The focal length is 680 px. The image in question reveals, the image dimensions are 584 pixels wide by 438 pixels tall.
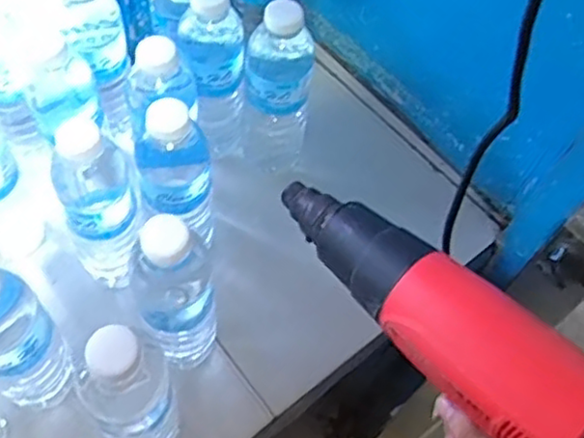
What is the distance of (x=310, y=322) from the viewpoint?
64.7cm

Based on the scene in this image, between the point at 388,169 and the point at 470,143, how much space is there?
86mm

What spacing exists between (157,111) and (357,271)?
0.18 meters

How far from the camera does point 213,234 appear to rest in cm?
66.2

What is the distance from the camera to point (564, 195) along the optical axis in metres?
0.58

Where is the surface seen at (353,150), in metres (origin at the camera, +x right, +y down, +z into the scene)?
(0.064, -0.072, 0.713)

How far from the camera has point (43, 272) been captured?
626 millimetres

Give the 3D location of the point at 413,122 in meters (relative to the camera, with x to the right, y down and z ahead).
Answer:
(0.131, -0.106, 0.737)

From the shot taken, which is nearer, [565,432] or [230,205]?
[565,432]

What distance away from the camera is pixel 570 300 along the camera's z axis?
0.63m

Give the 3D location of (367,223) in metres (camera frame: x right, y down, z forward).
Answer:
(0.054, 0.002, 0.492)

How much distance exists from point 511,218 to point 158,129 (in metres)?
0.38

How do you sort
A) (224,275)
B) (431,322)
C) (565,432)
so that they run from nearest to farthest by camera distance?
(565,432)
(431,322)
(224,275)

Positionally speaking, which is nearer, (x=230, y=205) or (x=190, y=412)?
(x=190, y=412)

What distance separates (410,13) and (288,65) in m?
0.16

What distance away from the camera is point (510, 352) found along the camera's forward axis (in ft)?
1.37

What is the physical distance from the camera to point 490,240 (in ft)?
2.27

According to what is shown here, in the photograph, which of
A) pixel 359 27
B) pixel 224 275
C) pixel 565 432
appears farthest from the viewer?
pixel 359 27

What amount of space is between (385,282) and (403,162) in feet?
0.93

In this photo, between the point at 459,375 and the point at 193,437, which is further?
the point at 193,437

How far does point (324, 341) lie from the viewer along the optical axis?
0.64 meters

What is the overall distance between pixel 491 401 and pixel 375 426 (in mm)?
1049

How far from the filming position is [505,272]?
68.4cm
